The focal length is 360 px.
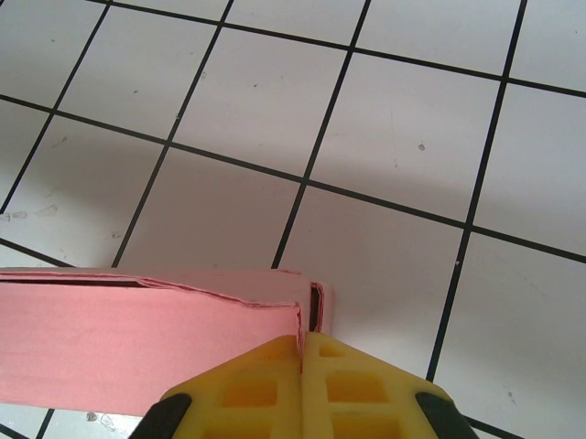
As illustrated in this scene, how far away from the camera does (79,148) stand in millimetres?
257

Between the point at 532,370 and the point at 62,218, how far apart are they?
0.299 m

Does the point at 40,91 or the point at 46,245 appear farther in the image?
the point at 40,91

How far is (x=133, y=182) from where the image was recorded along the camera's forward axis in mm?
244

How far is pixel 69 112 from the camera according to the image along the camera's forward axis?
0.875 feet

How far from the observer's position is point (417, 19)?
24.5cm

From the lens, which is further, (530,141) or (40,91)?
(40,91)

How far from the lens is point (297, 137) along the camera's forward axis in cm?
23.6

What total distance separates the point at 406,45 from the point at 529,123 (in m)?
0.093

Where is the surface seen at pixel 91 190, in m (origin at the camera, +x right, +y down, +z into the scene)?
(-0.139, -0.023, 0.248)

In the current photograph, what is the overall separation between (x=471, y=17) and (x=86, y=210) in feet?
0.952

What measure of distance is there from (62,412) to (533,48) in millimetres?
367

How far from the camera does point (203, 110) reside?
251 mm

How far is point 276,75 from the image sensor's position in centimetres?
24.9

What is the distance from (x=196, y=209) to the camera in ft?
0.765

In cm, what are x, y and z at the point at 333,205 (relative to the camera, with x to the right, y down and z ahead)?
(2.5, -1.1, 22.2)

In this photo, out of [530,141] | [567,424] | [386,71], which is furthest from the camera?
[386,71]

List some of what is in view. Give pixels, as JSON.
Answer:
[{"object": "box", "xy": [137, 348]}]
